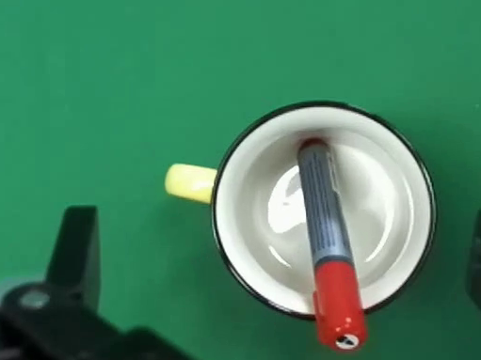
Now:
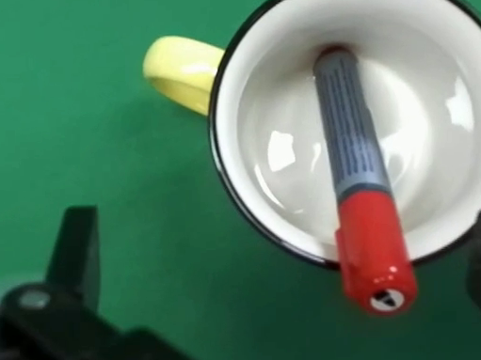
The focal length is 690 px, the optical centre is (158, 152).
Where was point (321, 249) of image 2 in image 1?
[301, 306]
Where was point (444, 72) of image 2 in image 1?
[384, 160]
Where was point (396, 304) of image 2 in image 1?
[354, 343]
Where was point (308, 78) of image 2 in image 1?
[293, 168]
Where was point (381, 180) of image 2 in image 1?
[343, 251]
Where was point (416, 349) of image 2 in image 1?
out of view
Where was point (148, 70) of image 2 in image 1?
[168, 188]
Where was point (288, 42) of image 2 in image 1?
[268, 152]
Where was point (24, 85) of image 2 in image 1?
[86, 198]
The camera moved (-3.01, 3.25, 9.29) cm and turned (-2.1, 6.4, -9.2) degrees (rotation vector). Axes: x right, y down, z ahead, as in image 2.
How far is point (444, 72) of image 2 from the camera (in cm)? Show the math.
In image 1: (384, 160)
Lens distortion: small
Corrected for the turn = (384, 160) rotated by (2.1, -6.4, 9.2) degrees = (300, 164)
Disparity in x = 300 - 444 = -144 px
Pixels from centre = 300 - 158 = 142 px
Depth = (focal length * move right - pixels from centre * move ahead) / disparity = (690 * (-3.01) - 142 * 9.29) / (-144) = (-2076.9 - 1319.18) / (-144) = -3396.08 / (-144) = 23.6 cm
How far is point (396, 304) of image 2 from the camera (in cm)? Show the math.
In image 1: (354, 343)
Lens distortion: small
Corrected for the turn = (354, 343) rotated by (2.1, -6.4, 9.2) degrees = (242, 334)
Disparity in x = 242 - 396 = -154 px
Pixels from centre = 242 - 158 = 84 px
Depth = (focal length * move right - pixels from centre * move ahead) / disparity = (690 * (-3.01) - 84 * 9.29) / (-154) = (-2076.9 - 780.36) / (-154) = -2857.26 / (-154) = 18.6 cm
